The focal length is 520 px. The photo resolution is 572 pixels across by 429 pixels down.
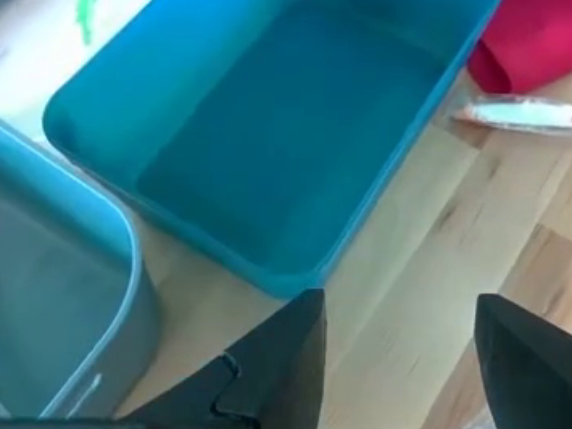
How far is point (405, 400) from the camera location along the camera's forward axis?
0.726ft

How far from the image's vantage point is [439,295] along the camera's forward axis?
9.41 inches

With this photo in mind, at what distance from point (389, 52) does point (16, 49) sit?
20.4 centimetres

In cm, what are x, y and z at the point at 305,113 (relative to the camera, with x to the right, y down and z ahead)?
(1.1, -5.4, 28.5)

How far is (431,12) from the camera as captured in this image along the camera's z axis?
27.8 cm

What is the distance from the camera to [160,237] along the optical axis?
26.2cm

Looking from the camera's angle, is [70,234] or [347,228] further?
[70,234]

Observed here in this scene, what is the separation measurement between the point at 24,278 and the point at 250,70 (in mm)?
154

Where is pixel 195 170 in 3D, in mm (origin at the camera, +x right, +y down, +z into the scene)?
(-45, -22, 274)

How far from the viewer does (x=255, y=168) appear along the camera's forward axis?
27.3 centimetres

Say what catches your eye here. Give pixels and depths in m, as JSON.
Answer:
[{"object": "teal bin", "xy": [279, 116], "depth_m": 0.285}, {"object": "grey bin", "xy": [29, 310], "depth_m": 0.245}]

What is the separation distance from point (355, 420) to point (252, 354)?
162 mm

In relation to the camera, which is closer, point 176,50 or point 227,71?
point 176,50

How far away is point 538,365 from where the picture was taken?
0.237ft

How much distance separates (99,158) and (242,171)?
67 millimetres

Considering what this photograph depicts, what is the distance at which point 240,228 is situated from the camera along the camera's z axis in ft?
0.853

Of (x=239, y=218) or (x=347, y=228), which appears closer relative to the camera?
(x=347, y=228)

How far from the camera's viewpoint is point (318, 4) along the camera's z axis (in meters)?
0.314
